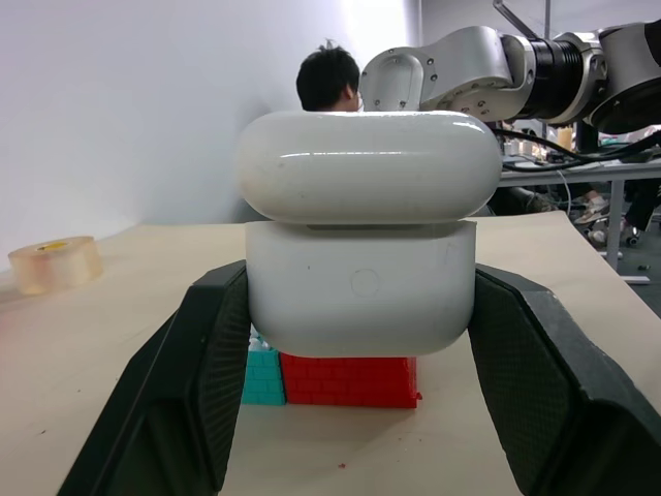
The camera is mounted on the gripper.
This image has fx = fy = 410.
Could you tell me how far apart the spot at pixel (454, 91) and the spot at pixel (55, 278) really are? Answer in a sentence. Measured point to point, the spot at pixel (454, 91) and the spot at pixel (55, 278) are 539 millimetres apart.
From the camera, how far is the spot at pixel (535, 91)? Answer in a sentence. In camera coordinates, the spot at pixel (535, 91) has a depth of 284 millimetres.
What distance separates the spot at pixel (55, 278) from the camera? Answer in a sentence. The camera depth at the spot at pixel (55, 278) is 534 millimetres.
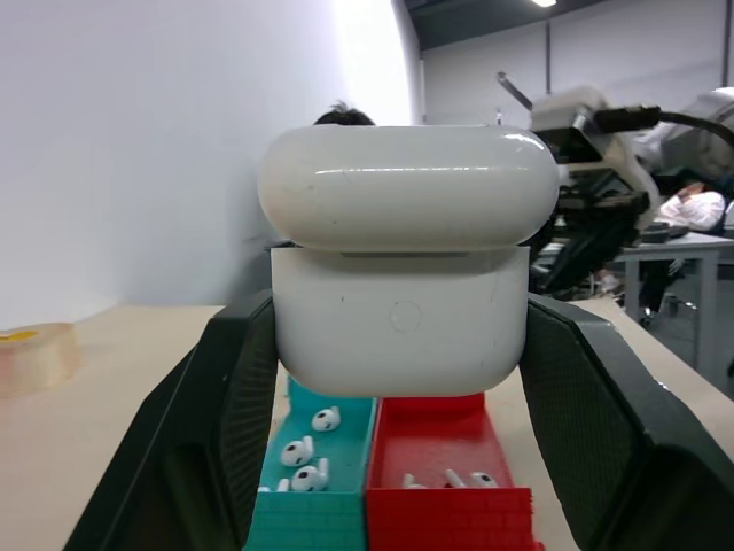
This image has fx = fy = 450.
Could you tell me how far apart the spot at pixel (220, 339) and the spot at pixel (444, 471) really are? Answer in a sentence. Measured point to point, the spot at pixel (220, 339) and the spot at pixel (444, 471) are 235 millimetres apart.
From the camera, how far is the spot at pixel (476, 165)? Answer in a sentence. In camera coordinates, the spot at pixel (476, 165) has a depth of 72 millimetres.
What distance separates the spot at pixel (374, 510) from the camera? Answer in a sentence. The camera depth at the spot at pixel (374, 510) is 196 millimetres.
